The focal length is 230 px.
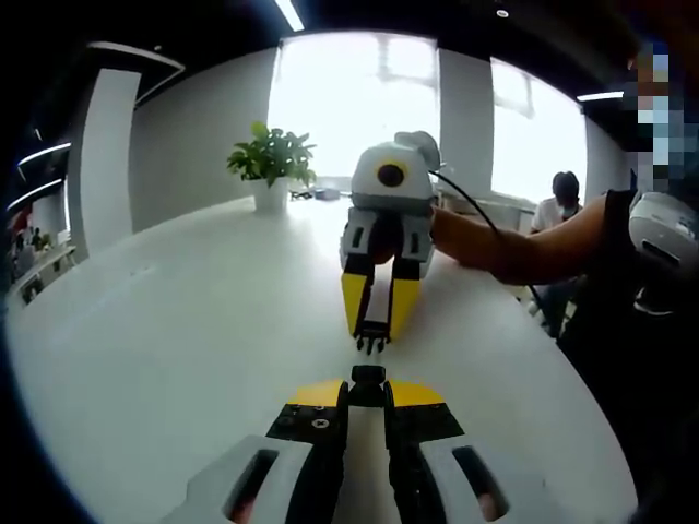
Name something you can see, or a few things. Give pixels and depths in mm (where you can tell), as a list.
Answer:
- white pot (270,197): 809 mm
- plastic buckle (371,341): 182 mm
- white round table (164,349)

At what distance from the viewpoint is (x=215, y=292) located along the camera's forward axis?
24.9 cm

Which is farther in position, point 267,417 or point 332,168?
point 332,168

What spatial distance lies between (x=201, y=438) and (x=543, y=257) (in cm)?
45.9

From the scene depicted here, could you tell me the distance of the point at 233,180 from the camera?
6.694 ft

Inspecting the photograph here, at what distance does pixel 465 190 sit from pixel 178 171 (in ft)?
10.604

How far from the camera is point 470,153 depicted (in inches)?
75.73

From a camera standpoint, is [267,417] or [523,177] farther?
[523,177]

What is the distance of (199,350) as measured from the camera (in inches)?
6.16

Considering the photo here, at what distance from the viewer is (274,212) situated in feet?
2.594

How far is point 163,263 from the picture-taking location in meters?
0.326

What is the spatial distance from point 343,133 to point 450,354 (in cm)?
235.6

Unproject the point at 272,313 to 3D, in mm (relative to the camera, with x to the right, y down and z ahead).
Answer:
(-88, 39, 218)

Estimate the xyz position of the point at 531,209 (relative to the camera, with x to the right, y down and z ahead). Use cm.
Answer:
(198.2, -76.2, 206.4)

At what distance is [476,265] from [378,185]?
0.242 m

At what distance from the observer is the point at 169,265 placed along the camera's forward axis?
319mm

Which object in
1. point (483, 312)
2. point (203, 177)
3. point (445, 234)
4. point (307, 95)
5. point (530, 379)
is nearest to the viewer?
point (530, 379)

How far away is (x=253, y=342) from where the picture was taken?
0.177 metres
